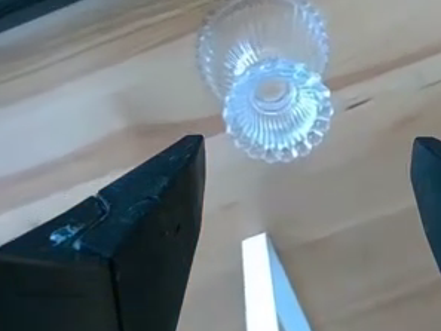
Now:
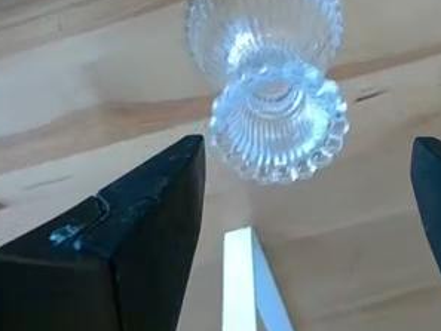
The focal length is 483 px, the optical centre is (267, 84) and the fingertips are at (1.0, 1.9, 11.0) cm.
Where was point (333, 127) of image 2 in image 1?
[321, 111]
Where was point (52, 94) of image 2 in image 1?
[86, 121]
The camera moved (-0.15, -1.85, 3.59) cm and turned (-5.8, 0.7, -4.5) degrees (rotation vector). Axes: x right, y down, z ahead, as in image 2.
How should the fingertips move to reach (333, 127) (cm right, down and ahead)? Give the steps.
Match in image 1: (321, 111)
Lens distortion: small
Corrected for the turn = (321, 111) rotated by (5.8, -0.7, 4.5) degrees = (315, 66)
Shift in y = 66 - 127 = -61 px
Pixels from centre = 66 - 84 = -18 px
Depth = (focal length · move down - pixels from centre · move ahead) / shift = (483 · (-1.85) - (-18) · 3.59) / (-61) = (-893.55 - (-64.62)) / (-61) = -828.93 / (-61) = 13.6 cm
Right of the camera = (x - centre x) · depth / focal length = (333 - 267) · 13.6 / 483 = 1.9 cm
Down from the camera = (y - centre y) · depth / focal length = (127 - 84) · 13.6 / 483 = 1.2 cm
From the fingertips = (right, down, depth) - fingertips = (1.9, 1.2, 13.6) - (1.0, 1.9, 11.0) = (0.9, -0.7, 2.6) cm
If I closed now, would that point be between the fingertips? no
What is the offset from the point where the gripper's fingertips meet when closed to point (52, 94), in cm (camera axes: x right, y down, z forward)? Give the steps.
Match in image 1: (86, 121)
Lens distortion: small
Corrected for the turn = (86, 121) rotated by (5.8, -0.7, 4.5) degrees = (79, 58)
Shift in y = 58 - 94 = -36 px
Pixels from centre = 58 - 84 = -26 px
Depth = (focal length · move down - pixels from centre · move ahead) / shift = (483 · (-1.85) - (-26) · 3.59) / (-36) = (-893.55 - (-93.34)) / (-36) = -800.21 / (-36) = 22.2 cm
Right of the camera = (x - centre x) · depth / focal length = (52 - 267) · 22.2 / 483 = -9.9 cm
Down from the camera = (y - centre y) · depth / focal length = (94 - 84) · 22.2 / 483 = 0.5 cm
From the fingertips = (right, down, depth) - fingertips = (-9.9, 0.5, 22.2) - (1.0, 1.9, 11.0) = (-10.9, -1.4, 11.2) cm
If I closed now, would that point be between the fingertips? no
